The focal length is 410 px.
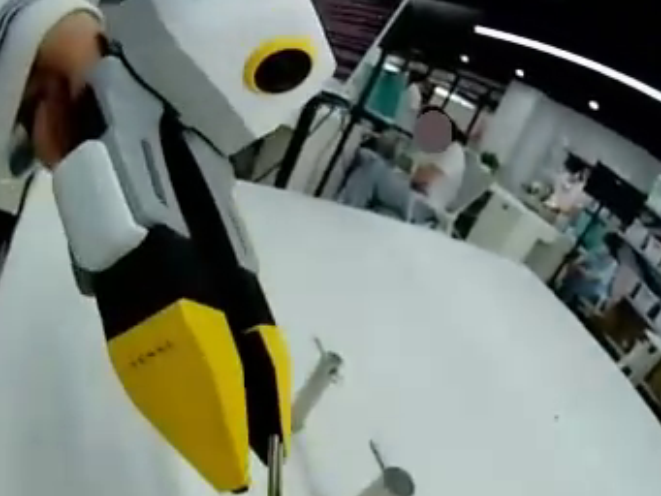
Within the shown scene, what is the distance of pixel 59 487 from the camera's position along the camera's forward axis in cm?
14.1

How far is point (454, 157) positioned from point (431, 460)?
2.163 metres

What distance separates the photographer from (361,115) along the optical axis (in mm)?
1947

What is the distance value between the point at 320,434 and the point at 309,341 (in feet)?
0.322

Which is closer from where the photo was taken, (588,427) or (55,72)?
(55,72)

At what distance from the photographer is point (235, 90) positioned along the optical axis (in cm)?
13.9

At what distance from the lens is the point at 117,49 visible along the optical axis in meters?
0.120

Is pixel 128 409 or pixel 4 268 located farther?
pixel 4 268

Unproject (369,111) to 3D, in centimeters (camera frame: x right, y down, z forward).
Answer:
(20.1, -66.6, 191.8)

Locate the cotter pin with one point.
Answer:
[272, 473]

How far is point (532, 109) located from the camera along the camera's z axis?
204.73 inches

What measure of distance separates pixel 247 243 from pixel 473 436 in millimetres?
287

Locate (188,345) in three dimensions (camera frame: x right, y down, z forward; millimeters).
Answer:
(-30, 21, 83)

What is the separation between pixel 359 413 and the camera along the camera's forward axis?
0.290 metres

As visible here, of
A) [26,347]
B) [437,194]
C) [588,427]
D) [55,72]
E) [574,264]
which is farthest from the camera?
[574,264]

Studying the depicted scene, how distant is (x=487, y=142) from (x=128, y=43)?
5.981 metres

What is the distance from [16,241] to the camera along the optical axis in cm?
28.2

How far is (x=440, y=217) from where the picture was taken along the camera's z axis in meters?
2.244
